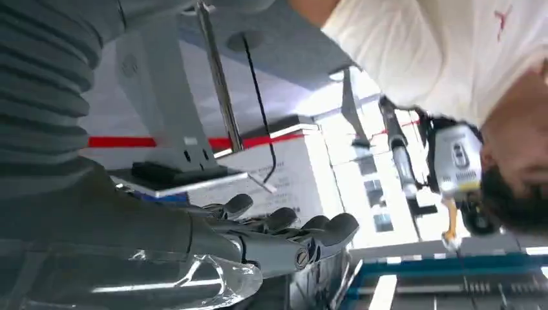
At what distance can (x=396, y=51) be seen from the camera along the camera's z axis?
527mm

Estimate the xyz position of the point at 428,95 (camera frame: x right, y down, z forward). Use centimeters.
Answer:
(31.6, -12.7, 57.0)

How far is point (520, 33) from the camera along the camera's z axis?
54.9 cm

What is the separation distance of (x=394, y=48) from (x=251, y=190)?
5.589 metres

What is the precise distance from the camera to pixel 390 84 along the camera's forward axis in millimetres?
568

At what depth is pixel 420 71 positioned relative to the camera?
540 mm

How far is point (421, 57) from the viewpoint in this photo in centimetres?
53.0

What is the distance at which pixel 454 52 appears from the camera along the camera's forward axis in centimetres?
53.4

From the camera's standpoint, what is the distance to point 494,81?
1.867 ft

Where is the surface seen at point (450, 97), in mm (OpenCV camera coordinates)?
(364, -123, 575)

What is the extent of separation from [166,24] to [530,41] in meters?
1.233

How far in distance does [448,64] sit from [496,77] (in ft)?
0.396

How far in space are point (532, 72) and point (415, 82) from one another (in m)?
0.257

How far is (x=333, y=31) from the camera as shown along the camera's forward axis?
0.525 metres

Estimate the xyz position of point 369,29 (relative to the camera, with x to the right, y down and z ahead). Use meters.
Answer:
(0.175, -0.235, 0.510)

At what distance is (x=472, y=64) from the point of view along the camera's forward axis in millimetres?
545
